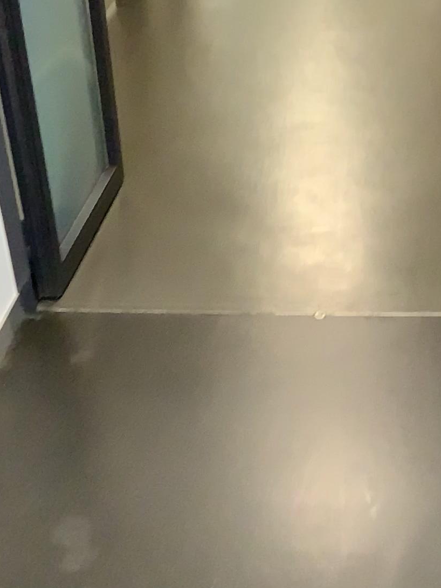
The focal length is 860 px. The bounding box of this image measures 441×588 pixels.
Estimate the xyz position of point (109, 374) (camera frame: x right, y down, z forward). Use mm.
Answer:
(-305, 221, 2373)

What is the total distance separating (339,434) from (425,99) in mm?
2427

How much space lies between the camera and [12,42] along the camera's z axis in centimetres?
234

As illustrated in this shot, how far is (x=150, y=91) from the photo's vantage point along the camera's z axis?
4.33 m

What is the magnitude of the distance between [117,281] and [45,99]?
69 centimetres

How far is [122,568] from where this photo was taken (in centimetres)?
179

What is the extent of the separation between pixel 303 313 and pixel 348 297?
0.16m

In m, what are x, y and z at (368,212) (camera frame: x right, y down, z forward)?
(0.53, -0.29, 3.10)

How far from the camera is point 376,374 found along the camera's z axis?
231cm

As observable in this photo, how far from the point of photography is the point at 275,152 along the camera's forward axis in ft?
11.8

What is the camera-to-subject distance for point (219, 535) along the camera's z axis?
6.08 ft

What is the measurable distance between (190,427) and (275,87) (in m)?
2.57

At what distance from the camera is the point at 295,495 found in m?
1.94

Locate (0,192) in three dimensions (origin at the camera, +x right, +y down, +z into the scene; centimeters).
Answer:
(-62, -29, 244)

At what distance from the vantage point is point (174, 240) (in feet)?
9.81

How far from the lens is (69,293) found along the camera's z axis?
275cm
